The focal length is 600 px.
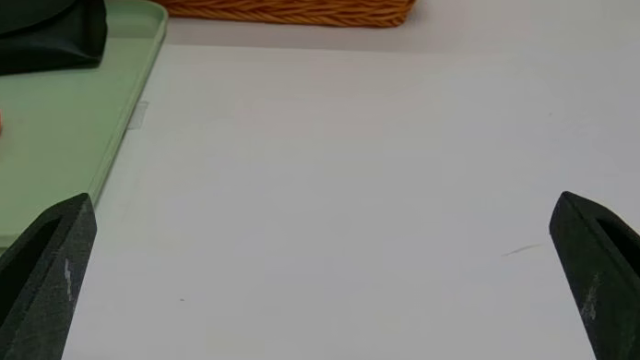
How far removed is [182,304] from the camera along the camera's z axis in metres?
0.232

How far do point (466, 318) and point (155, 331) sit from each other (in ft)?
0.400

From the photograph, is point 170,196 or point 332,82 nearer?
point 170,196

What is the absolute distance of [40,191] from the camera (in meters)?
0.278

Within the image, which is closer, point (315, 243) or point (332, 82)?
point (315, 243)

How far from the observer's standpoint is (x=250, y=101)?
0.361 meters

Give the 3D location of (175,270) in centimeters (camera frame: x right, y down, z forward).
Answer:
(-6.1, 3.8, 24.7)

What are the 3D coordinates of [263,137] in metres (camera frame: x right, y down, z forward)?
(-0.032, -0.023, 0.331)

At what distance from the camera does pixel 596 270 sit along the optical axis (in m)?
0.106

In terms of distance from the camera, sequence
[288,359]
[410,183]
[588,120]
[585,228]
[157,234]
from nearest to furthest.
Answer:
[585,228], [288,359], [157,234], [410,183], [588,120]

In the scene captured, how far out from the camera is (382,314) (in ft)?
0.777

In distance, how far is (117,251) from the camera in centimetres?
25.2

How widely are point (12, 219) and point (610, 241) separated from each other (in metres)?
0.245

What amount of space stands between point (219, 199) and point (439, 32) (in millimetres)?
250

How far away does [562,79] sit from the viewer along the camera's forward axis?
1.349ft

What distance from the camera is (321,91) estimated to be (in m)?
0.375

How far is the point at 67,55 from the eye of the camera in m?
0.371

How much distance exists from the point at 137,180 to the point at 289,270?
0.095m

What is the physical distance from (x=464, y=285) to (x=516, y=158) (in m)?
0.106

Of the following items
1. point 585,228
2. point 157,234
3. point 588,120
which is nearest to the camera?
point 585,228

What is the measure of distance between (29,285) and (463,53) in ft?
1.272

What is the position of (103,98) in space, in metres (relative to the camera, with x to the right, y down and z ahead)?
(-0.128, -0.048, 0.349)

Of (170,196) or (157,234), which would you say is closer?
(157,234)
